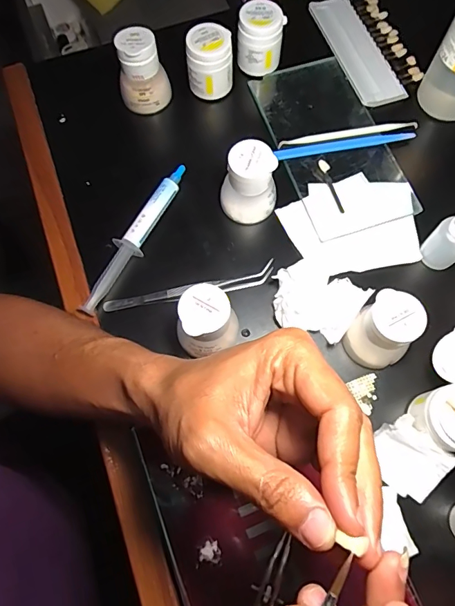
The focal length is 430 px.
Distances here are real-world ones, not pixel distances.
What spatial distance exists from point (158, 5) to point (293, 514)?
959mm

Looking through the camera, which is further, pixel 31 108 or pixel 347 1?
pixel 347 1

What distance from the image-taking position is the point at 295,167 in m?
0.406

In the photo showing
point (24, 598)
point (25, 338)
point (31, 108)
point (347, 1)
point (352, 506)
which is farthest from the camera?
point (347, 1)

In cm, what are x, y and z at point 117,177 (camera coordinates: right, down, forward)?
(-12.3, -14.1, 48.0)

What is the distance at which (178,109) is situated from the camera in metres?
0.442

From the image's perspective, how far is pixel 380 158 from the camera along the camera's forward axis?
40.7cm

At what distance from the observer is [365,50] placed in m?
0.455

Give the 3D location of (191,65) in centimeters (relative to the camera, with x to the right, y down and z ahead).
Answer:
(-3.4, -22.8, 40.8)

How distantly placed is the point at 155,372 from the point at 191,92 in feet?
1.047

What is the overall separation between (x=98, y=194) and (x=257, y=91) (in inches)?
8.08

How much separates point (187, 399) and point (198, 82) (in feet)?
1.115

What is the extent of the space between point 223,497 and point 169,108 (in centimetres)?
37.0

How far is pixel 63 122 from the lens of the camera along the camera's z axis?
0.435m

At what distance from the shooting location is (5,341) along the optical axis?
30.0cm

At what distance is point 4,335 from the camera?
0.302 metres

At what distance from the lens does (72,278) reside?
0.373 metres

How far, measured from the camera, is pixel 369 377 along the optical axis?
33.5 centimetres

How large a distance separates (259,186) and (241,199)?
0.117 feet

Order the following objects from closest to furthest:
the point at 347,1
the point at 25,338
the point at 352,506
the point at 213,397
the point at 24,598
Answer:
the point at 352,506 → the point at 213,397 → the point at 25,338 → the point at 24,598 → the point at 347,1

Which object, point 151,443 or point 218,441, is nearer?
point 218,441

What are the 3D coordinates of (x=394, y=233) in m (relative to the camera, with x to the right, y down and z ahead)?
(0.149, -0.062, 0.381)
